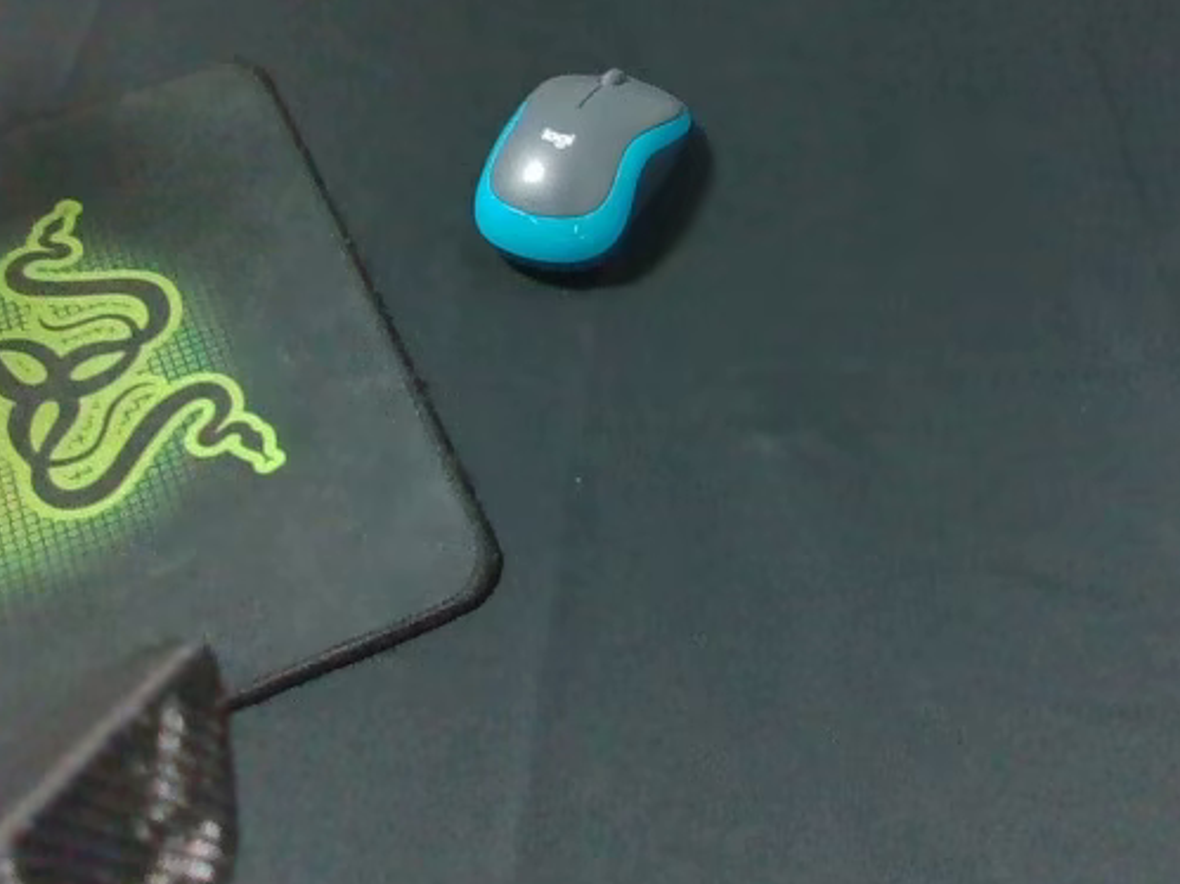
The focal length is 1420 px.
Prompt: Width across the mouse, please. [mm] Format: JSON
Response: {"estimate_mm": 56}

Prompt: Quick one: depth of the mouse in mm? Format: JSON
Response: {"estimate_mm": 490}

